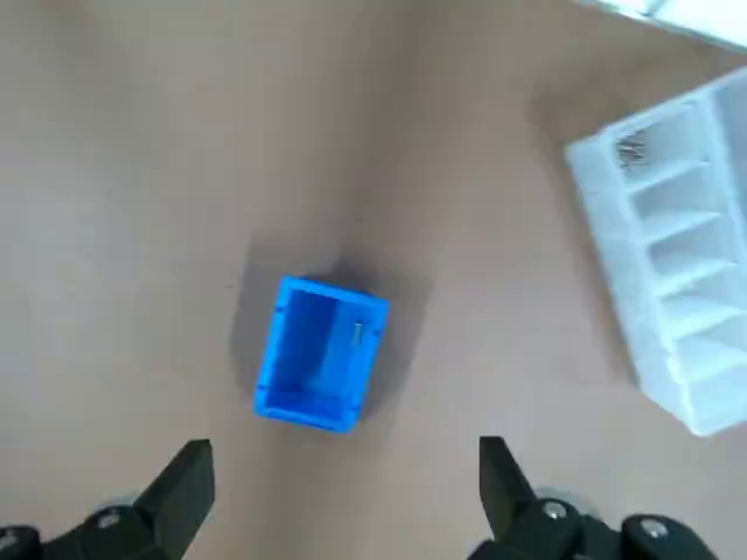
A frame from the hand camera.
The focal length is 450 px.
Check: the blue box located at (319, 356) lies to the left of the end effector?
yes
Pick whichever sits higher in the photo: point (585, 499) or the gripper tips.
the gripper tips
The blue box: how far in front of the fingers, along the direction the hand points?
around 0.390 m
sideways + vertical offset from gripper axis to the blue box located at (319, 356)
0.061 m to the left, 0.082 m down
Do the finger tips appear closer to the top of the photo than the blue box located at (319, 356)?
no
